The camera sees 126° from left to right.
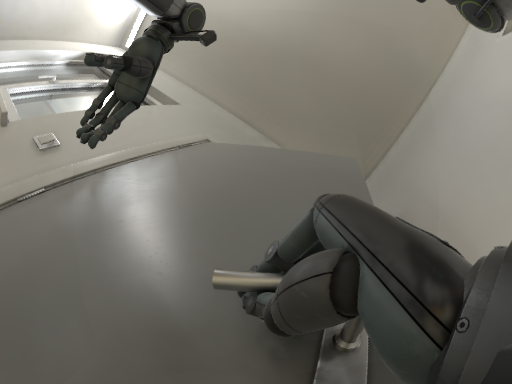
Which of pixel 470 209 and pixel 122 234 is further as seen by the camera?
pixel 470 209

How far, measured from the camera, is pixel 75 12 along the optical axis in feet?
4.36

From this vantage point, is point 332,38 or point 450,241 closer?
point 450,241

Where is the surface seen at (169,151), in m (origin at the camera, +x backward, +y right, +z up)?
(-0.968, -0.380, 0.178)

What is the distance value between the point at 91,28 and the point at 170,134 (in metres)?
2.09

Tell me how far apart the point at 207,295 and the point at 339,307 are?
0.17 metres

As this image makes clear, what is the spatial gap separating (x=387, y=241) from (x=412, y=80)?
196.8cm

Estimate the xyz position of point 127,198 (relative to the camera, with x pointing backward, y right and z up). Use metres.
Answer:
(-0.447, -0.274, -0.014)

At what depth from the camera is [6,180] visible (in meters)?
0.38

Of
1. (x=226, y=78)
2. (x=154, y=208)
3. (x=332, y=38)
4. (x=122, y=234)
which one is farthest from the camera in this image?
(x=226, y=78)

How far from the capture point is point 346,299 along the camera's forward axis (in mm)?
74

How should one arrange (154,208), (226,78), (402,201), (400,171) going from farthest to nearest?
(226,78), (400,171), (402,201), (154,208)

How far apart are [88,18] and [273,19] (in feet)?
6.39

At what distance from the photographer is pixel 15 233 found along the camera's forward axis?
0.26 m

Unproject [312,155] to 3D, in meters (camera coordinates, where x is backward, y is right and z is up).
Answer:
(-0.983, 0.245, 0.158)

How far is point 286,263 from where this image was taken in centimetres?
16.5

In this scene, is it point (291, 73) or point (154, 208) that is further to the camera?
point (291, 73)

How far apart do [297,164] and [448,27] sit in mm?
1909

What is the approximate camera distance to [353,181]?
635 millimetres

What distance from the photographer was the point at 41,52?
1074 millimetres

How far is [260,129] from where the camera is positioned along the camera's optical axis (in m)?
1.95

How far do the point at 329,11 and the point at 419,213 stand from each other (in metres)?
1.67

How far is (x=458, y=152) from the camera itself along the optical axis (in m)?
0.68
